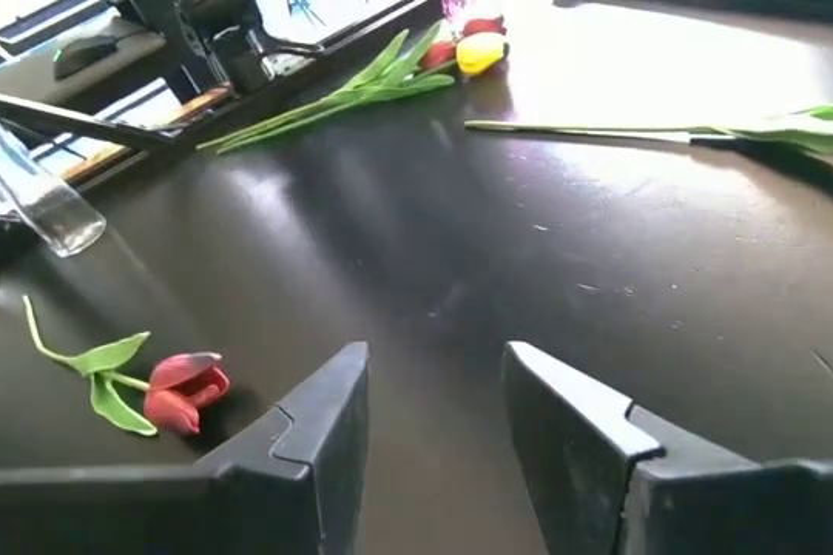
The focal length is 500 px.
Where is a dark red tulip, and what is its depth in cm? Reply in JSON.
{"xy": [190, 383], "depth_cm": 29.0}
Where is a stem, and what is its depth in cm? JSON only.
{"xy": [48, 353], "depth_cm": 39.2}
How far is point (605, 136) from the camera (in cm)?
36.5
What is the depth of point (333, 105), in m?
0.55
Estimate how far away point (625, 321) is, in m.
0.25
